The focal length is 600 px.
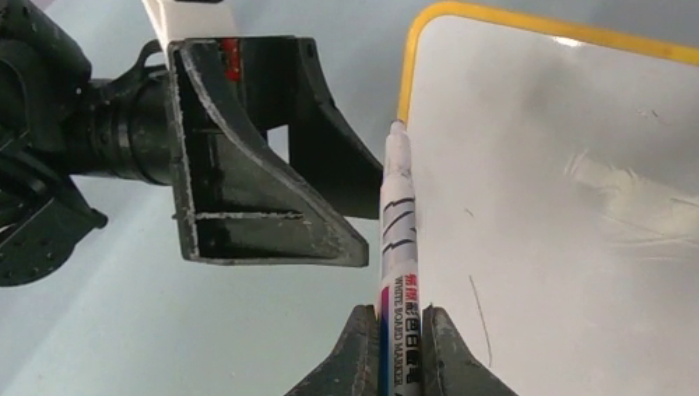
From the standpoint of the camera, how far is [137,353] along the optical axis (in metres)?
0.434

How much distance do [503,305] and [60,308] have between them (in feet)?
1.139

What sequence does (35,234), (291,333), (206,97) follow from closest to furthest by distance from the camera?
(206,97) → (35,234) → (291,333)

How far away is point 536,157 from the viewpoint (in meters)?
0.260

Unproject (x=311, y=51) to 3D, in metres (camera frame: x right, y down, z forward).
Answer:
(-0.021, -0.083, 0.356)

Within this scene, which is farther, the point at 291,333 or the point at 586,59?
the point at 291,333

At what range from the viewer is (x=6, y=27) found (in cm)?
28.2

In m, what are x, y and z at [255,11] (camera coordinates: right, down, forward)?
(-0.083, -0.166, 0.567)

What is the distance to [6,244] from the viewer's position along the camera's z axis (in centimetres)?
32.6

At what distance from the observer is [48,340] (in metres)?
0.461

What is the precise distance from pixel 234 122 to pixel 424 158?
0.088 meters

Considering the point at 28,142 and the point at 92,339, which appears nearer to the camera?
the point at 28,142

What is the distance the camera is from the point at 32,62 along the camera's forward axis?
29.3cm

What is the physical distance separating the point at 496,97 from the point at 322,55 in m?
0.281

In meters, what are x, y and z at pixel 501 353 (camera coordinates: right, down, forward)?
(0.080, 0.082, 0.306)

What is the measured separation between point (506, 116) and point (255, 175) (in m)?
0.113

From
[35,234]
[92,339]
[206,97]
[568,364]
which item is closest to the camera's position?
[206,97]

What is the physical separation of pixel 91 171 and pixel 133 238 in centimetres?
16.4

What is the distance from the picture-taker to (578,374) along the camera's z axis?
28.8 centimetres

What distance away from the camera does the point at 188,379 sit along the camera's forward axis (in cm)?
41.3

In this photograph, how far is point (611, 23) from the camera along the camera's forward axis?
0.445 m

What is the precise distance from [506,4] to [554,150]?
0.270 meters

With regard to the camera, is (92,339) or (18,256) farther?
(92,339)
